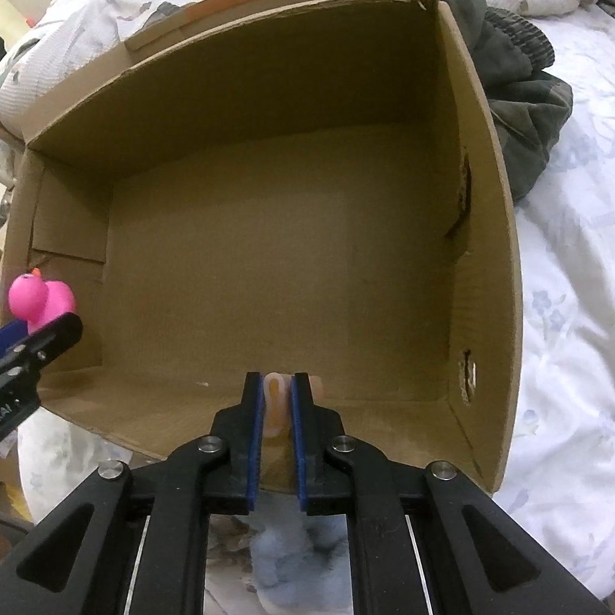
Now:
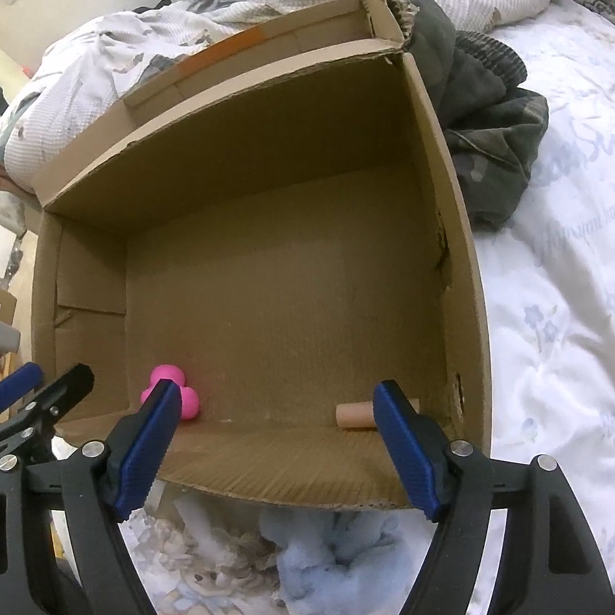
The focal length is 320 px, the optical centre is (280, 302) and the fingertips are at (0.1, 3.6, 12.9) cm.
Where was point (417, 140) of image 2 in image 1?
[444, 92]
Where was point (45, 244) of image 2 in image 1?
[24, 182]
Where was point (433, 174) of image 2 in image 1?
[462, 125]
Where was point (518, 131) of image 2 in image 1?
[542, 109]
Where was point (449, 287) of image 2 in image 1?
[468, 251]
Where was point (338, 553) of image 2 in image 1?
[317, 540]
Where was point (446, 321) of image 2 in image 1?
[455, 292]
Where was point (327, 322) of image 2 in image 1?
[322, 282]
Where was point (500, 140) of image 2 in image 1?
[525, 114]
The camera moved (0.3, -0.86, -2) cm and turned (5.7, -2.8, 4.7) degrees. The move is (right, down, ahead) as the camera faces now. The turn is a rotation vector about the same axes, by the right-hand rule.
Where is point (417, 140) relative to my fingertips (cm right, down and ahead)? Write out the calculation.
In image 1: (444, 92)
Lens distortion: too large to triangulate
Depth by eye: about 13.8 cm
Right of the camera: about 7.1 cm
Down from the camera: about -8.3 cm
From the fingertips = (right, down, depth) - fingertips = (7.1, -8.3, 13.8) - (0.1, 3.6, 12.9) = (7.0, -11.9, 0.9) cm
Would the fingertips close on that exact spot? no
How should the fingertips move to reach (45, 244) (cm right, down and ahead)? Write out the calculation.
In image 1: (24, 182)
Lens distortion: too large to triangulate
Depth by eye: about 21.0 cm
Right of the camera: about -19.4 cm
Down from the camera: about -4.8 cm
From the fingertips = (right, down, depth) - fingertips = (-19.4, -4.8, 21.0) - (0.1, 3.6, 12.9) = (-19.5, -8.4, 8.1) cm
Would the fingertips close on that exact spot? no
